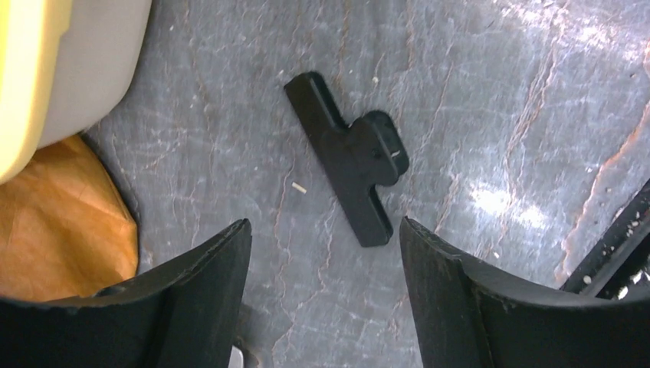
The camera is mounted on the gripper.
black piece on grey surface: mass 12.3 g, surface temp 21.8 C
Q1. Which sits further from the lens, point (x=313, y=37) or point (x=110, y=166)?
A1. point (x=110, y=166)

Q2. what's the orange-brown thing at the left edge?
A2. It looks like a piece of creased orange-brown material, maybe cloth or a bag, but I can't tell exactly which.

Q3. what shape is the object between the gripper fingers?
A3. It's a long straight bar with a rounded knob sticking out from one side near the middle.

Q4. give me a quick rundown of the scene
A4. Two dark gripper fingers reach in from the bottom over a grey, marbled surface, with a small black piece lying ahead of them. A yellow and pale rounded object and some orange-brown material are on the left. Part of another dark item shows at the right edge.

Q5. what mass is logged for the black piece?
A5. 12.3 g

